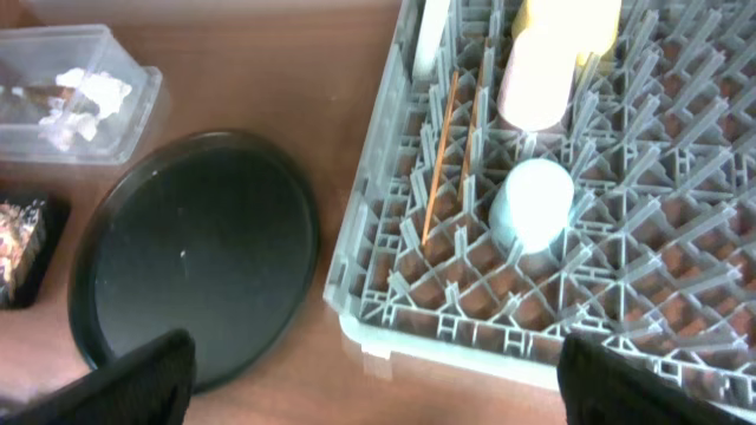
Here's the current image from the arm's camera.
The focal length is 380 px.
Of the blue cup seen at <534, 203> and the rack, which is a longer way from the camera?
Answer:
Depth comparison of the blue cup seen at <534, 203> and the rack: the farther is the rack.
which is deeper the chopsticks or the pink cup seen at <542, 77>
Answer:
As for the chopsticks and the pink cup seen at <542, 77>, the farther away is the chopsticks.
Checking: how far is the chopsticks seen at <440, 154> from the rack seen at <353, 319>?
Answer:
Measured point to point, the chopsticks and the rack are 0.219 metres apart.
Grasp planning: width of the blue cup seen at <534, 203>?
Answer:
From the image, the width of the blue cup seen at <534, 203> is estimated at 0.075 metres.
